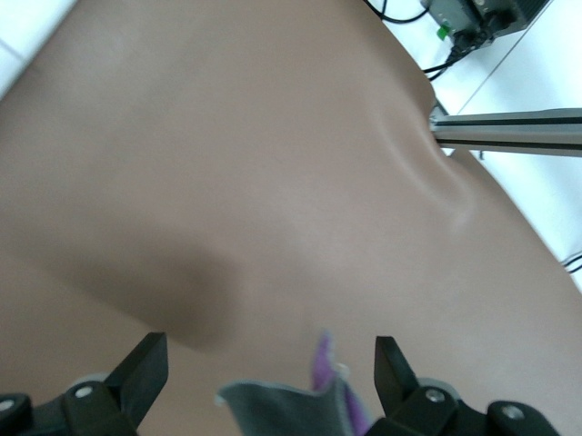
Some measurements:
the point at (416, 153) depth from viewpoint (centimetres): 58
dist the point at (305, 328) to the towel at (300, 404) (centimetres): 30
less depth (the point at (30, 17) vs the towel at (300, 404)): towel at (300, 404)
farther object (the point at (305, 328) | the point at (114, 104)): point at (305, 328)
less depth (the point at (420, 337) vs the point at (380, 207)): point at (380, 207)
